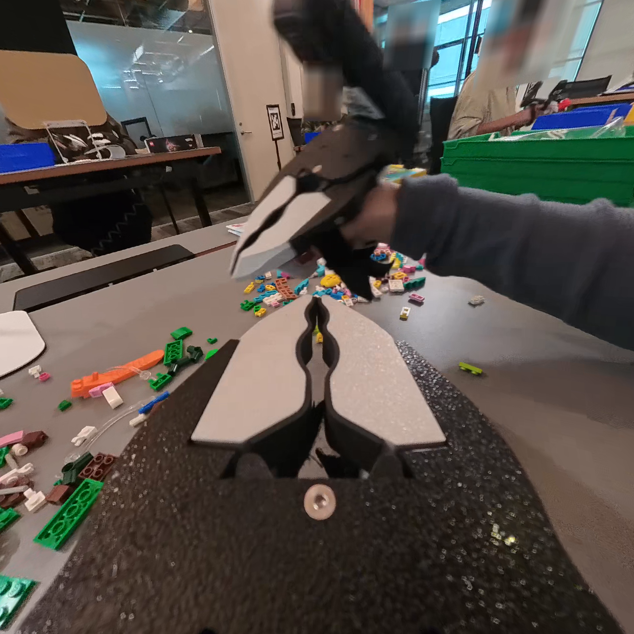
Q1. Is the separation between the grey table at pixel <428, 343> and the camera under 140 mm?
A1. no

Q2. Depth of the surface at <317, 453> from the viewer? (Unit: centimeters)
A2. 17 cm

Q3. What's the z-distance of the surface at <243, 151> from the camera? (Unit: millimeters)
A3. 3745 mm

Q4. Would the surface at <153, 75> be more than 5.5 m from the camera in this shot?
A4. no

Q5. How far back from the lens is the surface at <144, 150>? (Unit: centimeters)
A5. 166 cm

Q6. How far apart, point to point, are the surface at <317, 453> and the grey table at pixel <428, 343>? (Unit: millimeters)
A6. 143 mm

